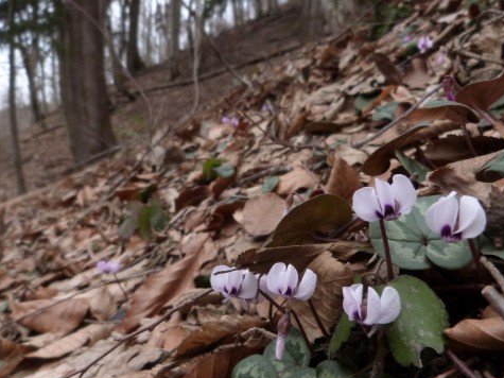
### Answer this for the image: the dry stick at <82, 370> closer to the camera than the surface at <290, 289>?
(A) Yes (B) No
B

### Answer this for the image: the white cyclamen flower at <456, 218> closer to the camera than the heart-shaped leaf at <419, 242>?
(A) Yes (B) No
A

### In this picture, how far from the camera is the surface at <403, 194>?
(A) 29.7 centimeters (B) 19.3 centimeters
B

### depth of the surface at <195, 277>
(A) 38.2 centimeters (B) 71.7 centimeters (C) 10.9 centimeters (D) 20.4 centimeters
A

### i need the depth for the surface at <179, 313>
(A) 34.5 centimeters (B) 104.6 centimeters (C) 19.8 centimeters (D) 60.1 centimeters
A

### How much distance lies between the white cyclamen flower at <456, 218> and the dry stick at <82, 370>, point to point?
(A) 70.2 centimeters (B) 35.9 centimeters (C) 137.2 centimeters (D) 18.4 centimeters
D

